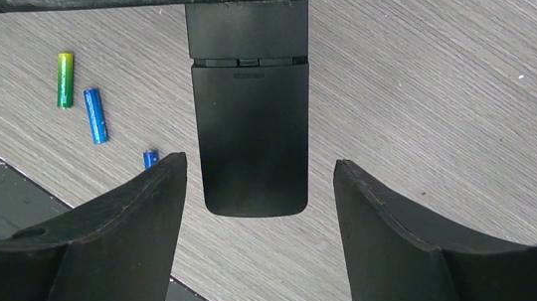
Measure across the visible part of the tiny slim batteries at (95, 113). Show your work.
Real size ≈ 4.3 cm
Edges: (90, 88), (101, 143)
Size in the image = √((101 − 90)² + (143 − 88)²) = 56 px
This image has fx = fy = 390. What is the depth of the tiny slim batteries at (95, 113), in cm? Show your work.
Distance from the camera = focal length × real size / size in the image = 390 × 4.3 / 56 = 29.9 cm
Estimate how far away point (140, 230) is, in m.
0.094
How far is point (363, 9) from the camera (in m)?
0.292
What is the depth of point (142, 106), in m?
0.307
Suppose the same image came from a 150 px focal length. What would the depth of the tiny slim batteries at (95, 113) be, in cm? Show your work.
Distance from the camera = focal length × real size / size in the image = 150 × 4.3 / 56 = 11.5 cm
